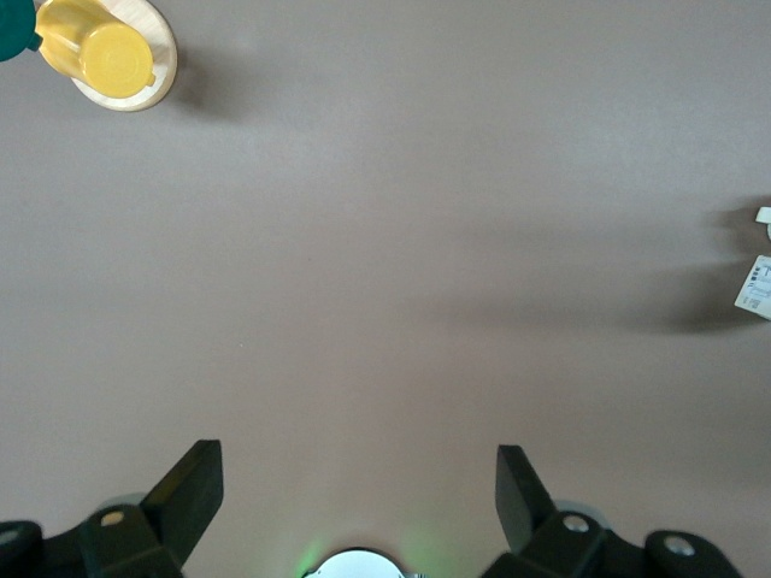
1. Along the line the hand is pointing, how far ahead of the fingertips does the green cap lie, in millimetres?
209 millimetres in the pointing direction.
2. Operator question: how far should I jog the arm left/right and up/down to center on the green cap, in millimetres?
Just 265 millimetres left and 241 millimetres up.
